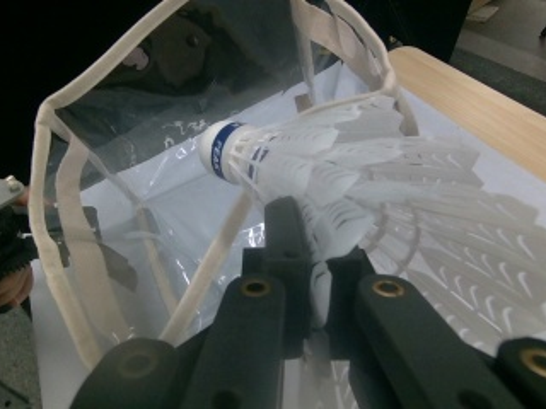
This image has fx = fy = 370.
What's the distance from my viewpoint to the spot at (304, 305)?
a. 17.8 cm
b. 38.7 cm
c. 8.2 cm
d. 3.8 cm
c.

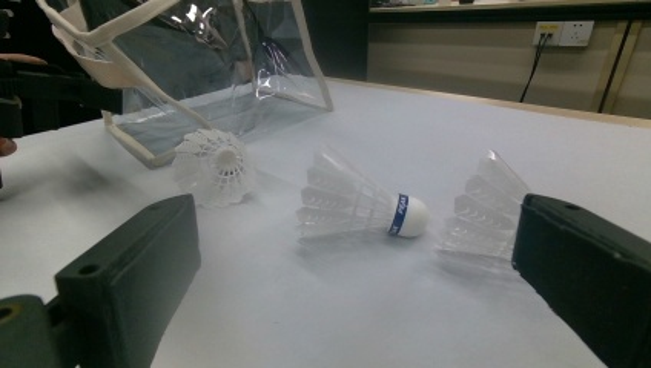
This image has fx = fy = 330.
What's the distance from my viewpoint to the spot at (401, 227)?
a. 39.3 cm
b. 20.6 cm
b.

